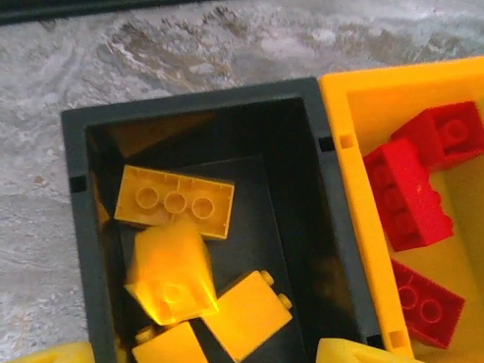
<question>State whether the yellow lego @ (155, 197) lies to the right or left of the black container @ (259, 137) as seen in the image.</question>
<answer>left</answer>
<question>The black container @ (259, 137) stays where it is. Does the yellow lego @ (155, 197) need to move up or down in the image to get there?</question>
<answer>up</answer>
